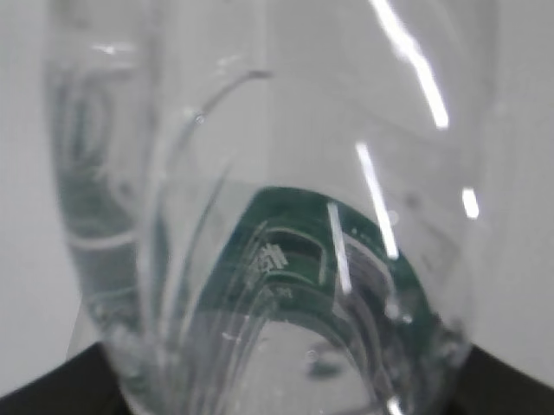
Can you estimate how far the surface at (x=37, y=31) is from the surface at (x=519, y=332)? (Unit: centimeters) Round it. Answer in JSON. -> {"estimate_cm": 47}
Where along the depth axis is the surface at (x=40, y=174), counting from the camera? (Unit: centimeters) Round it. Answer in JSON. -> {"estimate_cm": 40}
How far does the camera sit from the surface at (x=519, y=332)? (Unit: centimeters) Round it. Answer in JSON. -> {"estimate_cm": 34}
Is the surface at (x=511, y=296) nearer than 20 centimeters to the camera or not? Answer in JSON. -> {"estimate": false}
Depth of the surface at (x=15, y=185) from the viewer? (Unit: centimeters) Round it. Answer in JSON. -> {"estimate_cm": 37}
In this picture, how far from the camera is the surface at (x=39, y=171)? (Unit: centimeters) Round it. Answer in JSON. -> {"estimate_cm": 40}
